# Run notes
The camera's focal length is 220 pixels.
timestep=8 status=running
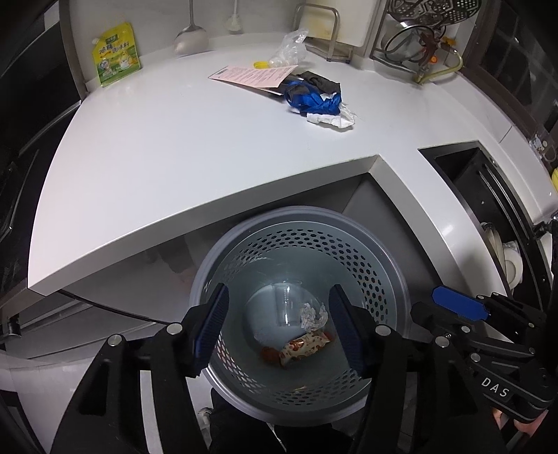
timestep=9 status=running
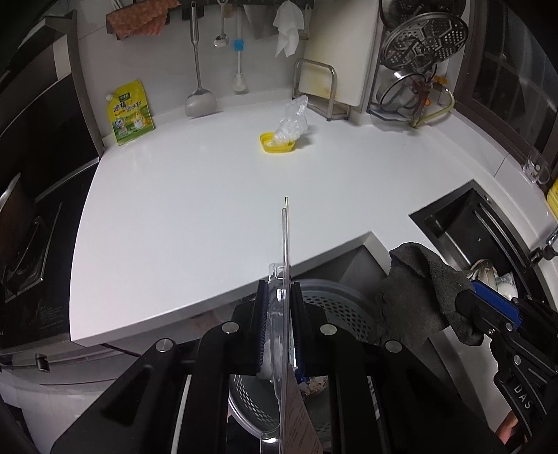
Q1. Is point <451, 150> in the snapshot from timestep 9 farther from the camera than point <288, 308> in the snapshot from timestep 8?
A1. yes

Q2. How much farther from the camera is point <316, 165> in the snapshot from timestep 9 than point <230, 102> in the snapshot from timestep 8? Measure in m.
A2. 0.132

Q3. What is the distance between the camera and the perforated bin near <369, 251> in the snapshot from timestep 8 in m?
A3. 0.271

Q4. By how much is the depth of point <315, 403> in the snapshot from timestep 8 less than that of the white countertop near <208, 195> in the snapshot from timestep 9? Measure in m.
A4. 0.140

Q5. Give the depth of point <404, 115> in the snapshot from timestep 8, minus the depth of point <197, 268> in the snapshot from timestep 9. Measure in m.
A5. 0.067

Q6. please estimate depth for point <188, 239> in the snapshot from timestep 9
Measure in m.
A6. 0.280

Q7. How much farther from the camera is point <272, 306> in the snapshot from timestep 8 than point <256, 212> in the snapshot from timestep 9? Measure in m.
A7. 0.130

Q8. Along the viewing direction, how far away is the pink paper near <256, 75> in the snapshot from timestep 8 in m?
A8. 0.280

